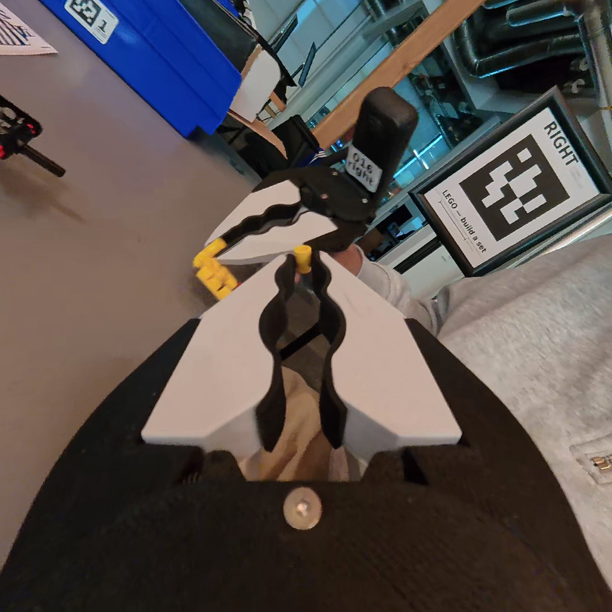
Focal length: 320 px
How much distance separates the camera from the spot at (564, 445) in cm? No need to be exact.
21 centimetres.
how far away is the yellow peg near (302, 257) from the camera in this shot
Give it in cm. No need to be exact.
14 centimetres.
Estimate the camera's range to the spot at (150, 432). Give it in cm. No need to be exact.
7 centimetres.
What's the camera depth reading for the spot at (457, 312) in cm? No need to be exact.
34 centimetres.
